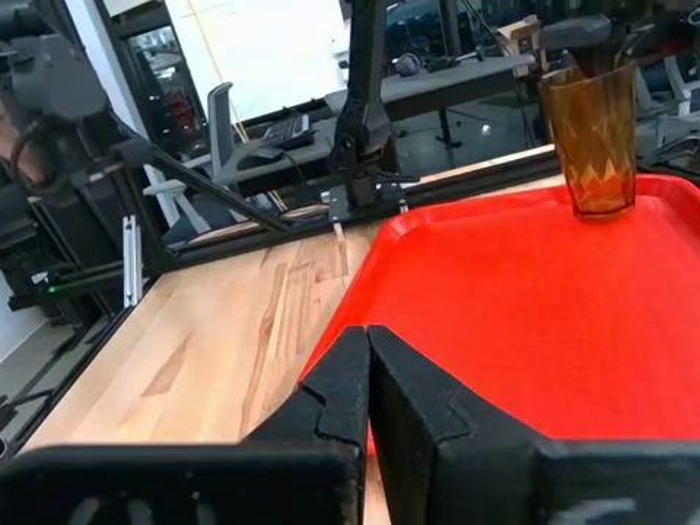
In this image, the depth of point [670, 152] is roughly 62.5 centimeters.
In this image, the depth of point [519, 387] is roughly 34.7 centimeters.
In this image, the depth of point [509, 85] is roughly 108.9 centimeters.
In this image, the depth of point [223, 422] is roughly 38.9 centimeters.
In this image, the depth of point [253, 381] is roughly 43.2 centimeters.
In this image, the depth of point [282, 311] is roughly 54.9 centimeters.
